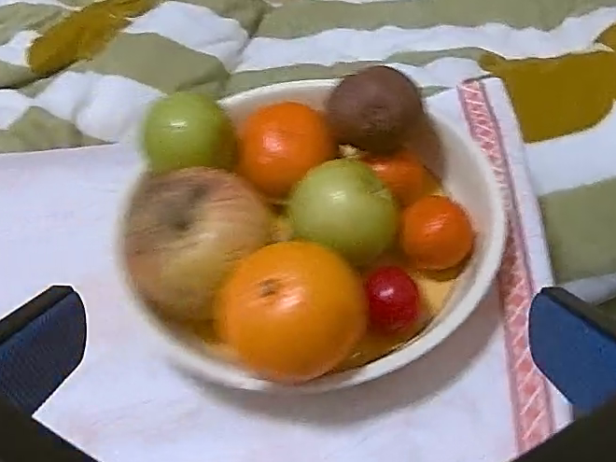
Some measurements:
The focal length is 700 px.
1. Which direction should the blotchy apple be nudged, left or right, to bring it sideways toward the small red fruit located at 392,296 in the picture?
right
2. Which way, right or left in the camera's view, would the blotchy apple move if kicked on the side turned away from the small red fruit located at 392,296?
right
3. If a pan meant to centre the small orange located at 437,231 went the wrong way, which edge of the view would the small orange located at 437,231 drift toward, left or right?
right
